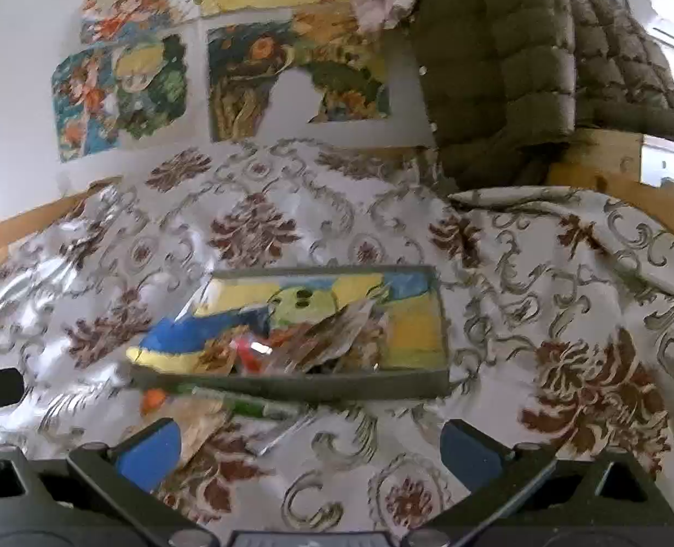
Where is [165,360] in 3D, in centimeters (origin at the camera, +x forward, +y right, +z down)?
(45.1, -20.6, 10.1)

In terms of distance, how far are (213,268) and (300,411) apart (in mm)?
359

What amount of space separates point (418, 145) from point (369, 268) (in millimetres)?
603

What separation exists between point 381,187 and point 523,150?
28.5 centimetres

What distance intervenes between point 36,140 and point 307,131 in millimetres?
953

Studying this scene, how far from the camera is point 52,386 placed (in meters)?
0.36

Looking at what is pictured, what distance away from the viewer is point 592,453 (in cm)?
23.4

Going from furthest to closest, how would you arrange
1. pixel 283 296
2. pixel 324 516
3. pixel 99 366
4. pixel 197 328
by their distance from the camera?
pixel 283 296, pixel 197 328, pixel 99 366, pixel 324 516

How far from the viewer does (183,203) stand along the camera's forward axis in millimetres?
752

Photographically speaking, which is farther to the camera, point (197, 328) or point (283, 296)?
point (283, 296)

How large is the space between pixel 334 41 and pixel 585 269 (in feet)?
3.21

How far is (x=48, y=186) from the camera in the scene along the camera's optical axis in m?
1.14

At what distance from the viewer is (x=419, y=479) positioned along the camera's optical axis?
265mm

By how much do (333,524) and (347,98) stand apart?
112.0 cm

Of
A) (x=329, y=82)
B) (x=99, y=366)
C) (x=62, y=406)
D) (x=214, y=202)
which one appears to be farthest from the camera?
(x=329, y=82)

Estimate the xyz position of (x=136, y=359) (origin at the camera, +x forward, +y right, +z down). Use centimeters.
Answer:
(42.5, -23.3, 9.6)

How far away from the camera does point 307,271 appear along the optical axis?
620 millimetres

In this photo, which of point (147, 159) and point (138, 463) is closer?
point (138, 463)

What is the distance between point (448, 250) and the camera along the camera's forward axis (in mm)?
677

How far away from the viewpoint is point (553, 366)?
13.99 inches

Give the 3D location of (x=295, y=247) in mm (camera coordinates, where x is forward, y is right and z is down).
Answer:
(679, -68, -44)

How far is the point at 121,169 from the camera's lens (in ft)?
3.76

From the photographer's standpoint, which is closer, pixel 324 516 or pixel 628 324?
pixel 324 516
